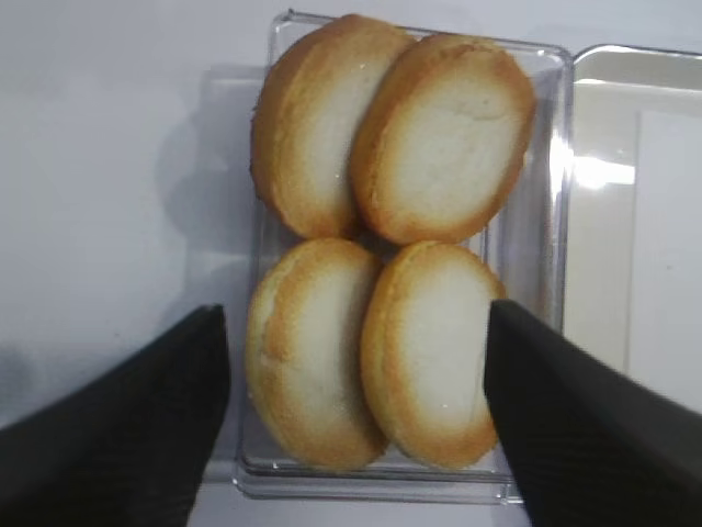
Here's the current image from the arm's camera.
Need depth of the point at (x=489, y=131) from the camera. 23.7 centimetres
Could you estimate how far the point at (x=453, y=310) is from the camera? 22.3 centimetres
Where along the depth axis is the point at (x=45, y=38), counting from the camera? 26.1 centimetres
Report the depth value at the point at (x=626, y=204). 28.7 centimetres
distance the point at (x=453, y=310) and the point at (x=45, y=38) 23.1 centimetres
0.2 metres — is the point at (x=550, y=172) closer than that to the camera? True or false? false
